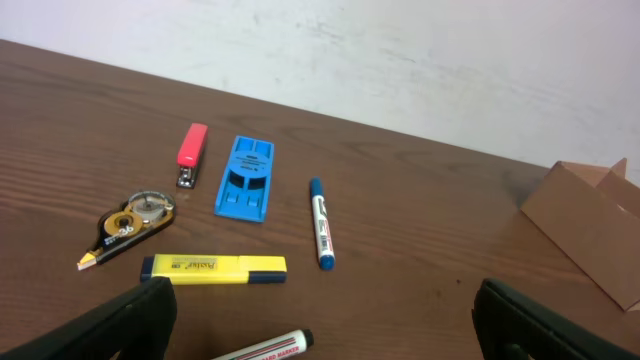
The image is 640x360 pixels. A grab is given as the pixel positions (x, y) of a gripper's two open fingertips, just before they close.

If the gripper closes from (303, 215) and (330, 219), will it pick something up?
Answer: Yes

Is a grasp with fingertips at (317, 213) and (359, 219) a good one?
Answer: No

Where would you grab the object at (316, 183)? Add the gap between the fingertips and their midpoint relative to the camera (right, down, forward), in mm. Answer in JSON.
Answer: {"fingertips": [[302, 218], [332, 223]], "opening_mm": 35, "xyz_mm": [-5, 46, 370]}

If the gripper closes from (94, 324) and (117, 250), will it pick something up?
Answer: No

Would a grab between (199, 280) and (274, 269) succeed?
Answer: No

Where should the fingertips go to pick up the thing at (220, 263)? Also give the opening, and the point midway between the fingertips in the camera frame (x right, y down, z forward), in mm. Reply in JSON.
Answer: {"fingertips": [[207, 301], [218, 252]], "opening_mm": 51, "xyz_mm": [-93, 81, 275]}

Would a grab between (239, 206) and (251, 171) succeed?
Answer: No

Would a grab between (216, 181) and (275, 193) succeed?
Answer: Yes

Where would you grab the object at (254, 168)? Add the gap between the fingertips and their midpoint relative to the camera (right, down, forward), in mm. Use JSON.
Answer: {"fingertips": [[218, 172], [276, 184]], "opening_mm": 70, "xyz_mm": [-90, -2, 389]}

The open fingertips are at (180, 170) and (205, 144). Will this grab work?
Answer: No

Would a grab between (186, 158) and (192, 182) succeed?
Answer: No

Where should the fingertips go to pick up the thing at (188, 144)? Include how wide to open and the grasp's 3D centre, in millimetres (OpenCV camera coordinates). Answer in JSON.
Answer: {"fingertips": [[174, 155], [210, 160]], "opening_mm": 40, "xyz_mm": [-153, -26, 383]}

